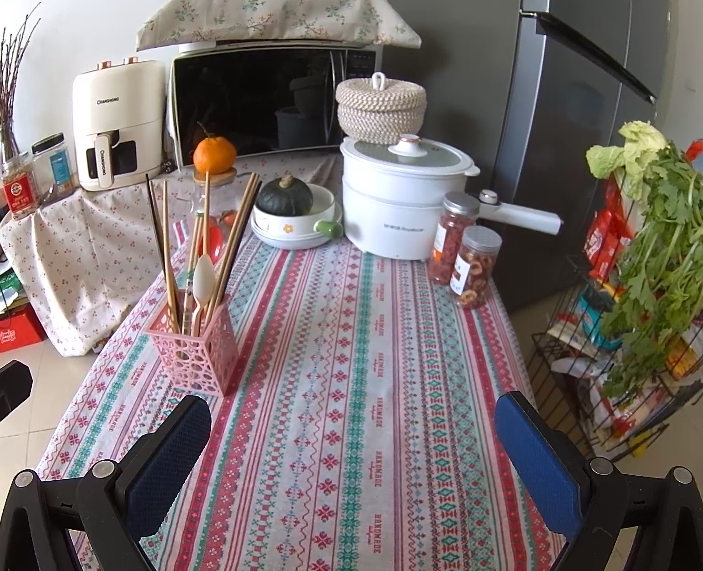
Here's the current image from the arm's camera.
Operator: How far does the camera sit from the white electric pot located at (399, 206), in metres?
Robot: 0.523 m
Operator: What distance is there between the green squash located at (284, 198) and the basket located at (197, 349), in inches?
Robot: 13.6 in
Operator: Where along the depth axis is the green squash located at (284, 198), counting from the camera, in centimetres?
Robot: 57.2 cm
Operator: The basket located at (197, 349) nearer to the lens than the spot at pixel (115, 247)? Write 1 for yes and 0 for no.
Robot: 1
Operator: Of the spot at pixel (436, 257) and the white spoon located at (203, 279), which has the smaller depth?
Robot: The white spoon located at (203, 279)
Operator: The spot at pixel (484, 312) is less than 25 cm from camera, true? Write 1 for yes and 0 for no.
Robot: 0
